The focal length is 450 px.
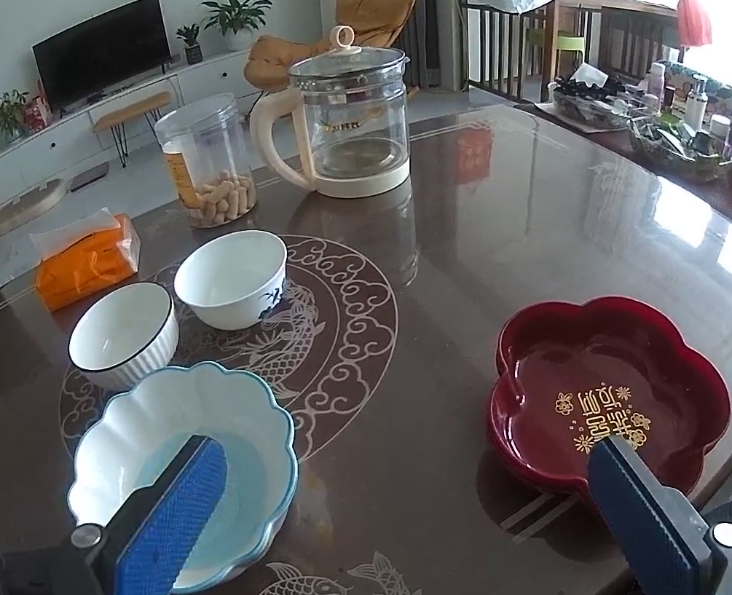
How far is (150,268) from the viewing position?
1.732 feet

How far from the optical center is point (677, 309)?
370 mm

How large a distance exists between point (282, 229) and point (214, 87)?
2.44 m

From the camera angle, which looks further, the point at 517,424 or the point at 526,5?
the point at 526,5

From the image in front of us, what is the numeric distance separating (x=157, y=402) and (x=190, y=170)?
318 mm

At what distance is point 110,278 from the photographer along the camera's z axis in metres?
0.51

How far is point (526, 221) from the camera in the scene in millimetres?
505

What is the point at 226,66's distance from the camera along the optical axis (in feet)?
8.04

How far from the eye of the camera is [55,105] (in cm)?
214.6

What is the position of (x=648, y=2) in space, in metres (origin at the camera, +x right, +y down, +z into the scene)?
(1.478, -1.637, 1.677)

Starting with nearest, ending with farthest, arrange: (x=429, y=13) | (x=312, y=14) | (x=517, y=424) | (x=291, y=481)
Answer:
(x=291, y=481), (x=517, y=424), (x=429, y=13), (x=312, y=14)

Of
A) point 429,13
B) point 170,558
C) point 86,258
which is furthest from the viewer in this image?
point 429,13

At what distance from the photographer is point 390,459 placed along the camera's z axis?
0.997 ft

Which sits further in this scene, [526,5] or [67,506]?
[526,5]

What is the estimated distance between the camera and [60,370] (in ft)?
1.35

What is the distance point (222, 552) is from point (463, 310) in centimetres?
28.9

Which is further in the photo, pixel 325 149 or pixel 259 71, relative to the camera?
pixel 259 71

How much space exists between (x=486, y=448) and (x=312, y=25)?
3.06m

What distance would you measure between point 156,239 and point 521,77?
2.06 metres

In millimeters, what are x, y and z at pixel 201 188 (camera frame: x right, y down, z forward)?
(-213, -140, 540)

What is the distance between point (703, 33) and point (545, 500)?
9.609 feet

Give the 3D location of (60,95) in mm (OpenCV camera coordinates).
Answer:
(-1949, -1274, 2124)

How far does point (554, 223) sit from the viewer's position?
498 millimetres
